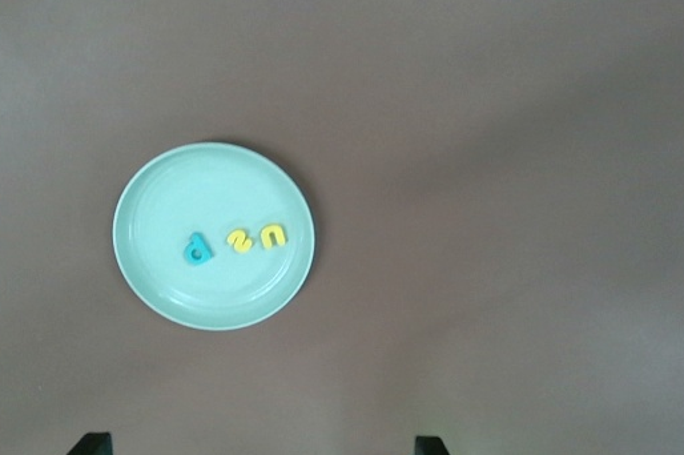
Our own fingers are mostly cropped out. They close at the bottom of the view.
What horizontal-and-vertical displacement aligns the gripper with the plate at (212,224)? Left by 78 mm, up by 54 mm.
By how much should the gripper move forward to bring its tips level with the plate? 372 mm.
